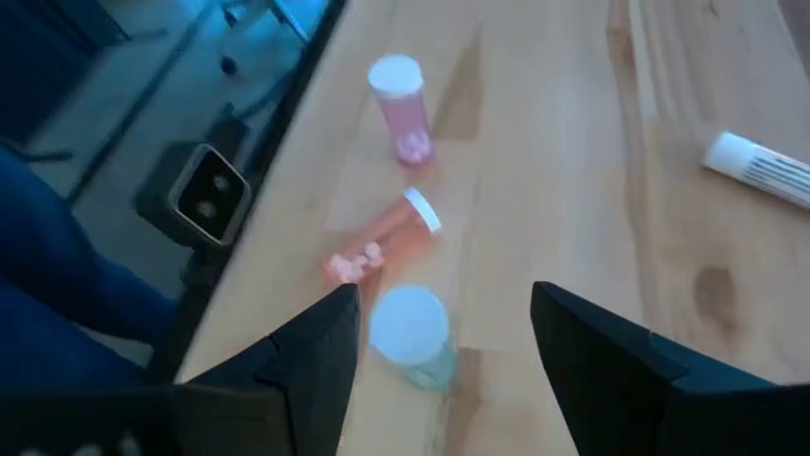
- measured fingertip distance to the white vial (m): 0.181
